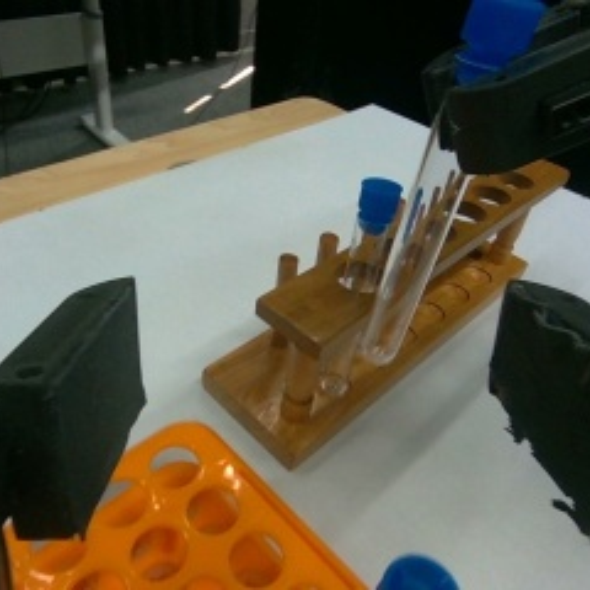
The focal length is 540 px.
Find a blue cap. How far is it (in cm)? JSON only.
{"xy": [382, 190], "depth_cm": 21.2}
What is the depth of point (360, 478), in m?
0.254
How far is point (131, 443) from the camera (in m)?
0.257
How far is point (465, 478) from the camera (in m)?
0.259
